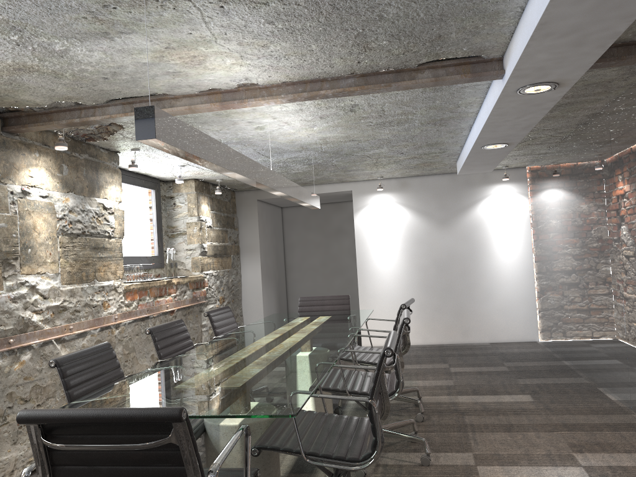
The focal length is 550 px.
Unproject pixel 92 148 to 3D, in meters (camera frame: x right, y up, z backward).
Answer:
(-1.70, 0.68, -4.17)

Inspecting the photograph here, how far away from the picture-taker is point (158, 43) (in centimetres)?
235

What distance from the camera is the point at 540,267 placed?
21.1ft

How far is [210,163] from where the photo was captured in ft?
7.76

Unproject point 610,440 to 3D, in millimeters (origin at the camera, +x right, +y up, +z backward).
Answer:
(1742, -1205, -3284)

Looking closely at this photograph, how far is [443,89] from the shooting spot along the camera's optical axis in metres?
3.28

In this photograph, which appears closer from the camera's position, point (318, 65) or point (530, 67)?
point (530, 67)

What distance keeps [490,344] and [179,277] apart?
382 cm

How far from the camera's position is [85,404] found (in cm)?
204

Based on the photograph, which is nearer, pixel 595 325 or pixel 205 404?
pixel 205 404

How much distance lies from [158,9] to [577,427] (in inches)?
134

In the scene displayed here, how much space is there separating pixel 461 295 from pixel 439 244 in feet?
2.30

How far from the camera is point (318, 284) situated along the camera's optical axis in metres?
8.63

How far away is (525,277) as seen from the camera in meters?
6.78

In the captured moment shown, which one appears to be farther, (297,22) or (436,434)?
(436,434)

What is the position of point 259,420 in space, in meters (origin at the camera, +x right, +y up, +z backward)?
(-0.26, -0.81, -2.45)

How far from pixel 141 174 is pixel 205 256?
1179 millimetres

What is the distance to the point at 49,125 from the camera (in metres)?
3.21

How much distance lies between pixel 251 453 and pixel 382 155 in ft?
12.2

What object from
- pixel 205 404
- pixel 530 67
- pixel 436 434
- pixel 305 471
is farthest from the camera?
pixel 436 434

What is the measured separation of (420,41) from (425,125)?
67.9 inches

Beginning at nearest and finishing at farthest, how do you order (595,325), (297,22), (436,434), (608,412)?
1. (297,22)
2. (436,434)
3. (608,412)
4. (595,325)

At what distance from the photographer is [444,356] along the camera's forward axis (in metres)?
6.17
